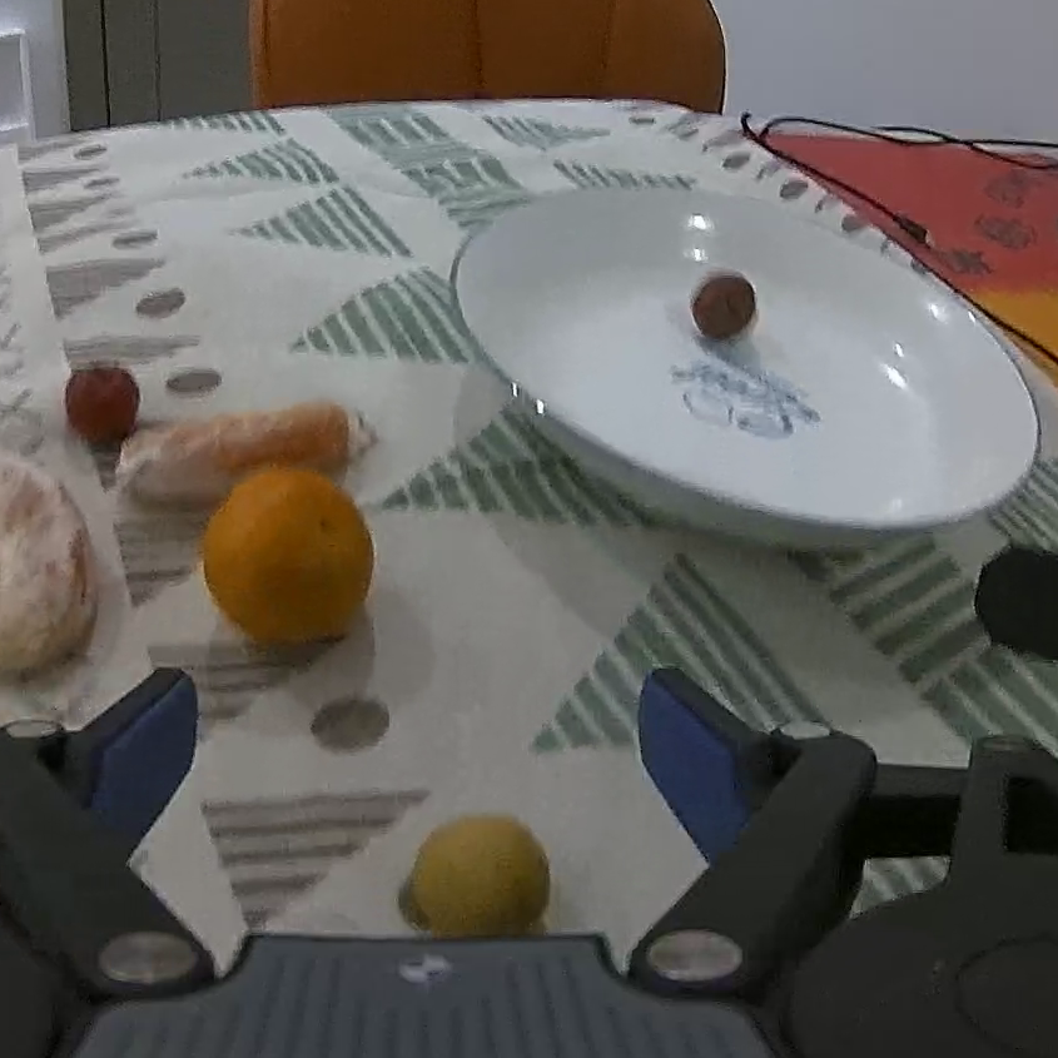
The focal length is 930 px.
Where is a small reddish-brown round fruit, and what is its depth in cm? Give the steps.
Pixel: (102, 400)
Opposite edges: (102, 366), (102, 443)
Span in pixels = 443 − 366 = 77 px
Real span ≈ 2.3 cm
Depth = focal length × real span ÷ span in pixels = 930 × 2.3 ÷ 77 = 27.8 cm
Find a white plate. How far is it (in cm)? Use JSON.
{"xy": [867, 411], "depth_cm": 31.3}
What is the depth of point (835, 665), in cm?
22.8
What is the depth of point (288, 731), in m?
0.204
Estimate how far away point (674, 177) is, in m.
0.474
